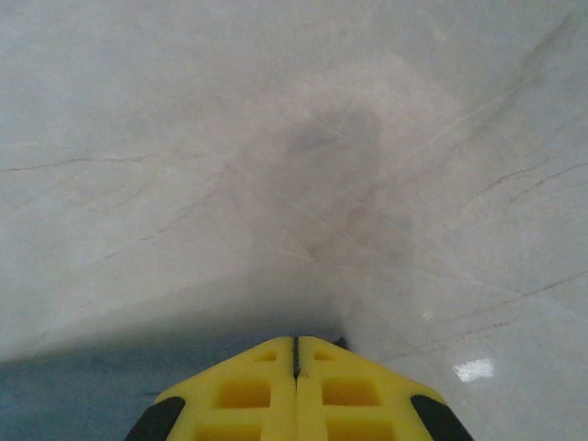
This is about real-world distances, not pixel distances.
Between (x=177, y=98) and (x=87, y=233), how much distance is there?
0.06 metres

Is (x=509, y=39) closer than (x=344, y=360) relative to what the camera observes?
No

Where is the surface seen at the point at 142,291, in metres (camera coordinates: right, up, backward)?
(-0.050, -0.024, -0.122)

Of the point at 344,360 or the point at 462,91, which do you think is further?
the point at 462,91

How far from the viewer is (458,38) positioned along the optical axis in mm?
98

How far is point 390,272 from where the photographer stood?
11.3 cm

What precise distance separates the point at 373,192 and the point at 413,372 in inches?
2.43

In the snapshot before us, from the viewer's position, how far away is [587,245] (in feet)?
0.35

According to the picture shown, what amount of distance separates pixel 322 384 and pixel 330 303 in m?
0.05

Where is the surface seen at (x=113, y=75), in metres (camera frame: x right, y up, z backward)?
(-0.054, 0.045, -0.109)

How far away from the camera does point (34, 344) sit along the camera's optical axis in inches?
5.15

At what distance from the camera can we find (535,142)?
0.10 m

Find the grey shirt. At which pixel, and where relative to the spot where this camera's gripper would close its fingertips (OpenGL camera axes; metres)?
(92, 395), offset (-0.075, -0.029, -0.040)

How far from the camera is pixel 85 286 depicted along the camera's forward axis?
0.12 metres

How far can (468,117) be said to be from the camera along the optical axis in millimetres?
102

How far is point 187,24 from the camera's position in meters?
0.10

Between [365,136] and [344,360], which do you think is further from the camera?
[365,136]

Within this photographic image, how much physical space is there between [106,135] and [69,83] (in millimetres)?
19
